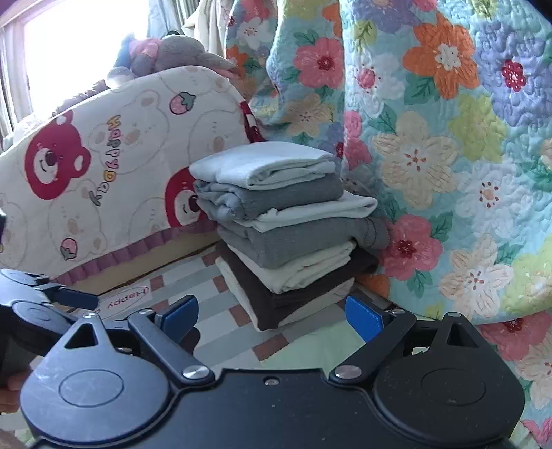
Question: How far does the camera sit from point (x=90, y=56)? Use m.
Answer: around 1.585 meters

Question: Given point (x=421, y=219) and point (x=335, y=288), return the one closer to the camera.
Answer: point (x=421, y=219)

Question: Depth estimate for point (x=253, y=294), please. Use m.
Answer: around 0.473 meters

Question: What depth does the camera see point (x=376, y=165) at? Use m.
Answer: around 0.459 meters

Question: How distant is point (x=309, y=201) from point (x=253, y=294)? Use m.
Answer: around 0.198 meters

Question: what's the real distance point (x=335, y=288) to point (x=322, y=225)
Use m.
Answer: around 0.164 meters

